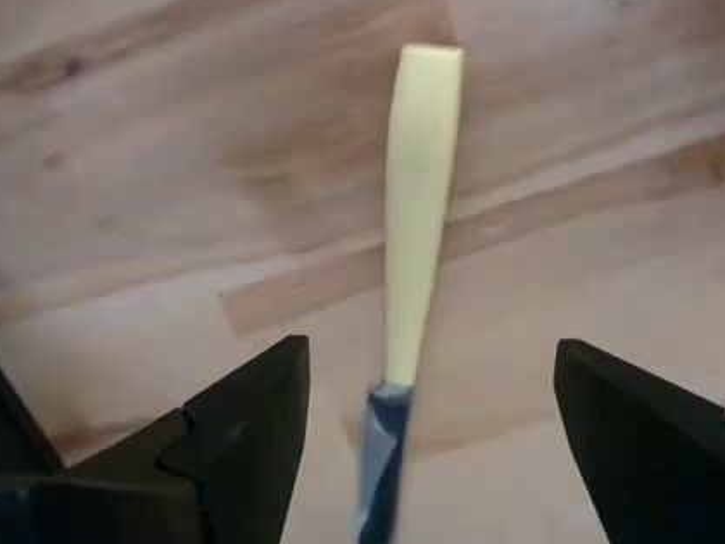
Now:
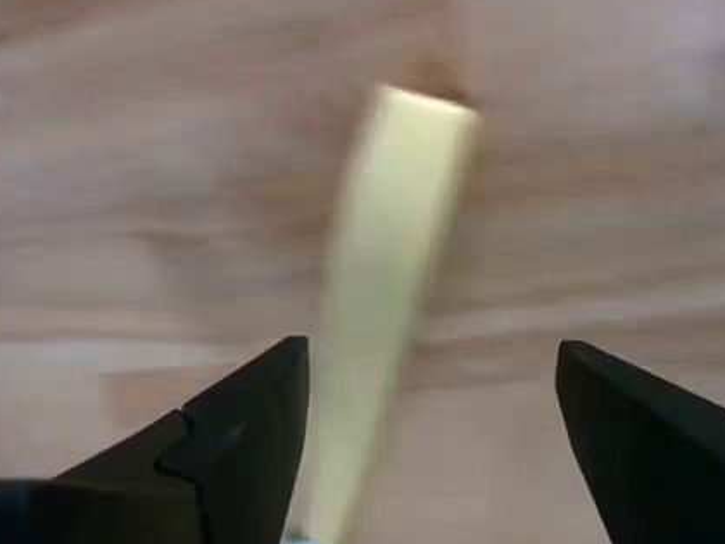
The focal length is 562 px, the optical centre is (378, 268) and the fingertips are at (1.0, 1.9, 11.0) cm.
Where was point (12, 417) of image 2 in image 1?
[158, 342]
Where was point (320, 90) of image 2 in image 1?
[355, 55]
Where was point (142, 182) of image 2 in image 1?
[235, 143]
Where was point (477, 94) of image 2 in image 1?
[462, 39]
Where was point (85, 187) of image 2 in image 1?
[194, 154]
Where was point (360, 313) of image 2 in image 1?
[409, 209]
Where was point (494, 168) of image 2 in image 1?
[482, 88]
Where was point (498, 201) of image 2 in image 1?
[487, 110]
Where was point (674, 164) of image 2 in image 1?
[594, 66]
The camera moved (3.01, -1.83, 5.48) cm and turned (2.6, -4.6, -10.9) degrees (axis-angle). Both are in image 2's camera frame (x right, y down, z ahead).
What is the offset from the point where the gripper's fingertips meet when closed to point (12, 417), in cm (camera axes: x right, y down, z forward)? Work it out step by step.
Match in image 1: (158, 342)
Lens distortion: small
Without the rotation = (158, 342) rotated by (-2.6, 4.6, 10.9) degrees = (195, 328)
Disparity in x = 195 - 12 = 183 px
Pixels from centre = 195 - 378 = -183 px
Depth = (focal length * move right - pixels from centre * move ahead) / disparity = (562 * 3.01 - (-183) * 5.48) / 183 = (1691.62 - (-1002.84)) / 183 = 2694.46 / 183 = 14.7 cm
Right of the camera = (x - centre x) * depth / focal length = (12 - 378) * 14.7 / 562 = -9.6 cm
Down from the camera = (y - centre y) * depth / focal length = (417 - 268) * 14.7 / 562 = 3.9 cm
Offset = (right, down, depth) - fingertips = (-9.6, 3.9, 14.7) - (1.0, 1.9, 11.0) = (-10.6, 2.0, 3.7) cm
Between the fingers? no
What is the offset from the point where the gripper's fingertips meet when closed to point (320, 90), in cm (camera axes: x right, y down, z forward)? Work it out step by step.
Match in image 1: (355, 55)
Lens distortion: small
Without the rotation = (355, 55) rotated by (-2.6, 4.6, 10.9) degrees = (438, 87)
Disparity in x = 438 - 320 = 118 px
Pixels from centre = 438 - 378 = 60 px
Depth = (focal length * move right - pixels from centre * move ahead) / disparity = (562 * 3.01 - 60 * 5.48) / 118 = (1691.62 - 328.8) / 118 = 1362.82 / 118 = 11.5 cm
Right of the camera = (x - centre x) * depth / focal length = (320 - 378) * 11.5 / 562 = -1.2 cm
Down from the camera = (y - centre y) * depth / focal length = (90 - 268) * 11.5 / 562 = -3.6 cm
Offset = (right, down, depth) - fingertips = (-1.2, -3.6, 11.5) - (1.0, 1.9, 11.0) = (-2.2, -5.5, 0.5) cm
Between the fingers? no
